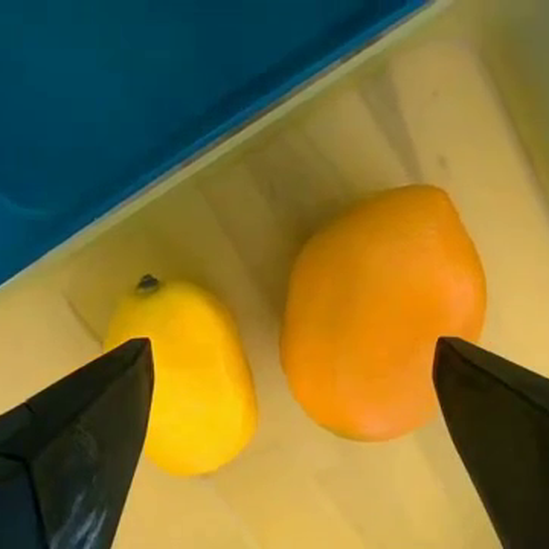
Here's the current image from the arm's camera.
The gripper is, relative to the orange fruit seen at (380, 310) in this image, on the left.
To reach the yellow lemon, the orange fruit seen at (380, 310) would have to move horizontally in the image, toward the left.
